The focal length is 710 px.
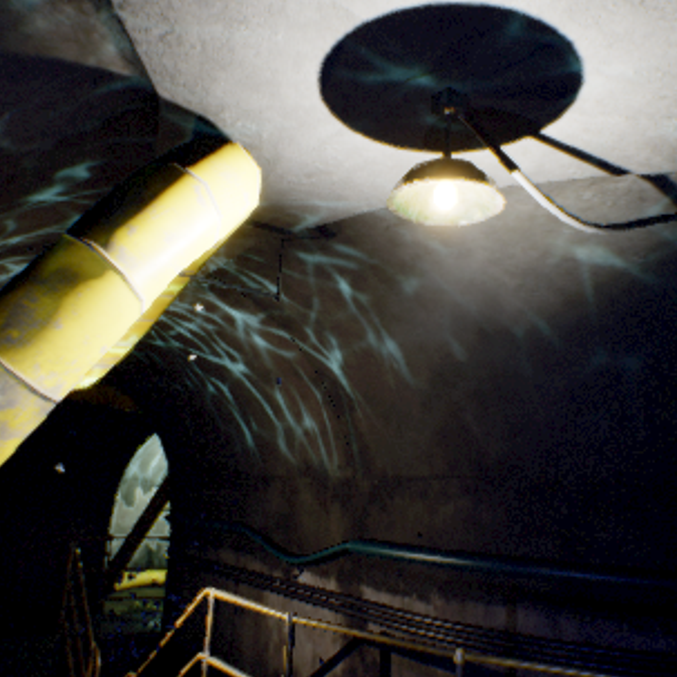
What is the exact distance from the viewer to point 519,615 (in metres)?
5.15

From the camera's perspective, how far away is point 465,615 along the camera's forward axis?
5.40 meters

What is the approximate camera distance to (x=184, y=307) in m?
7.14

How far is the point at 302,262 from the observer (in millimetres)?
5428

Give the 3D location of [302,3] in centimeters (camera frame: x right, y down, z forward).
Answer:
(-13, -123, 263)

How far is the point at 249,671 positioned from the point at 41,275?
6.70 meters

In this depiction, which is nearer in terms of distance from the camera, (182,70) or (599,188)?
(182,70)

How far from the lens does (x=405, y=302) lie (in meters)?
5.27

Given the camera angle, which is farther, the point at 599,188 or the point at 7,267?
the point at 7,267

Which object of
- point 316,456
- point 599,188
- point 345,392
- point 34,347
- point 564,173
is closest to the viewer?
point 34,347

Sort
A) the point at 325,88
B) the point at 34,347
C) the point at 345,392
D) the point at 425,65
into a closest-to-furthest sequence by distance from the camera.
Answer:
the point at 34,347, the point at 425,65, the point at 325,88, the point at 345,392

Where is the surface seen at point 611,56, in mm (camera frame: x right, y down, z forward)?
(1066, -1100, 2808)

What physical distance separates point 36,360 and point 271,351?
4.49m

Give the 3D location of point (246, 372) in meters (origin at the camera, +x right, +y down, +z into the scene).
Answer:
(-0.98, 0.36, 7.64)

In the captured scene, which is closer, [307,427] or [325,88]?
[325,88]

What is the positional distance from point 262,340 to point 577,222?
399 centimetres

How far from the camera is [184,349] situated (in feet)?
27.0

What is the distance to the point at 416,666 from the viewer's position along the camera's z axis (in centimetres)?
567

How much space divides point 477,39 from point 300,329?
12.6 feet

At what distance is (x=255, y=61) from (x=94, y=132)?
1.21 m

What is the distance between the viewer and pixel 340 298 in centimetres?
560

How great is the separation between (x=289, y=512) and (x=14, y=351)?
18.3ft

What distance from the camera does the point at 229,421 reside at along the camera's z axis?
8653mm
